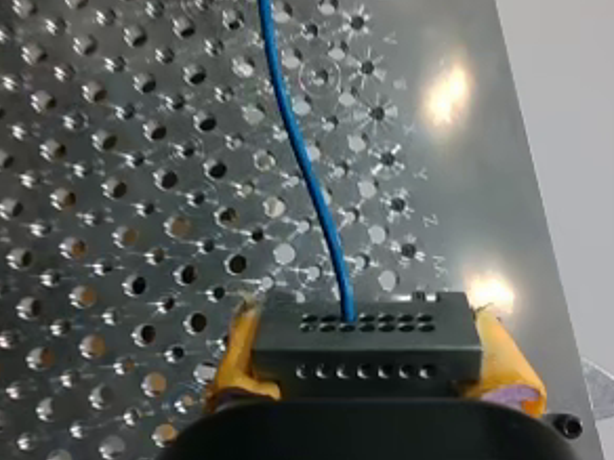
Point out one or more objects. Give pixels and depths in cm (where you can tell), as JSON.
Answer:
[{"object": "blue cable", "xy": [301, 166]}, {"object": "perforated bench", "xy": [66, 187], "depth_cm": 26.1}, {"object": "black connector", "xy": [369, 345]}]

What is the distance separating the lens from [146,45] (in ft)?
0.88

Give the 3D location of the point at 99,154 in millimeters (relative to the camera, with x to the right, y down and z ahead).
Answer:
(-82, -30, 262)

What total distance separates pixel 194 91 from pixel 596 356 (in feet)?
0.69

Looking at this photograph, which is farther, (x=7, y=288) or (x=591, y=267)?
(x=591, y=267)

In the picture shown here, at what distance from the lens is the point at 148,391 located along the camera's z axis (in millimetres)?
253

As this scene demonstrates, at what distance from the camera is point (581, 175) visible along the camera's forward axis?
0.28 meters

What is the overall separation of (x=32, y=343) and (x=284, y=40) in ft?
0.52

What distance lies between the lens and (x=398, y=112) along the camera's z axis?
26.7 cm

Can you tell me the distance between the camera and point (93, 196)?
261 millimetres

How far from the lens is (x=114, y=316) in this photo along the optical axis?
256 mm

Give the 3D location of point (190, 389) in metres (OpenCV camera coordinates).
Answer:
(-0.046, 0.063, 0.253)

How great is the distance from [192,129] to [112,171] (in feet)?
0.12

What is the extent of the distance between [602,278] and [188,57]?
0.668 ft

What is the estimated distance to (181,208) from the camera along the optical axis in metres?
0.26

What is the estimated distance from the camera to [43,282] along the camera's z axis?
25.6 cm
